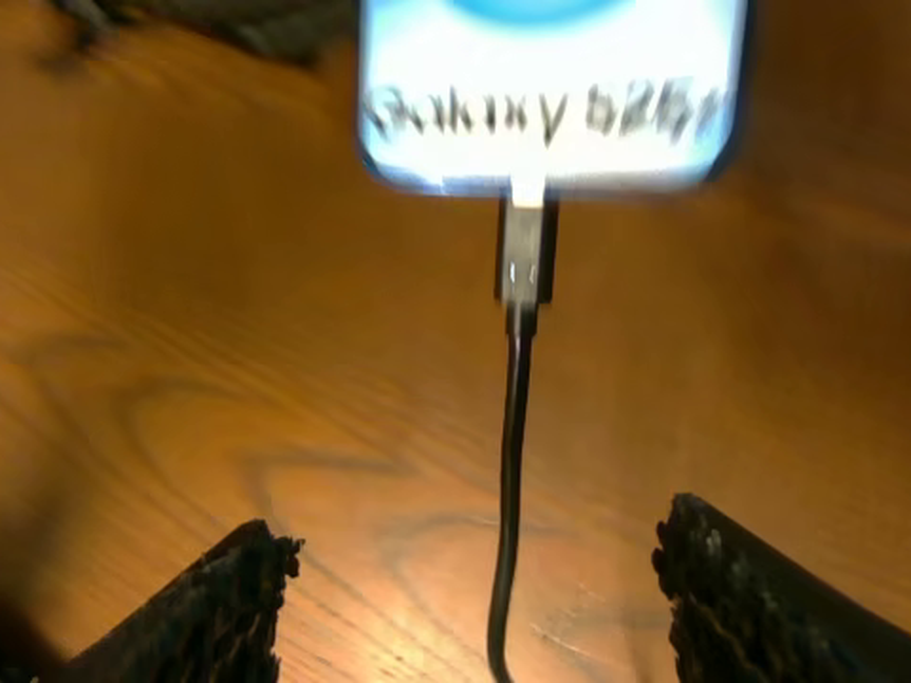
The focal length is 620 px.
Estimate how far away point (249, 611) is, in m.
0.08
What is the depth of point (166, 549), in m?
0.37
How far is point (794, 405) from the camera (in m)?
0.29
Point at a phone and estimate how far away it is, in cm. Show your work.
Position in the image: (570, 92)
Edges: (361, 97), (737, 97)
Apparent size = 737 − 361 = 376 px
Actual size ≈ 6.9 cm
Distance from the camera = focal length × actual size ÷ apparent size = 620 × 6.9 ÷ 376 = 11.4 cm
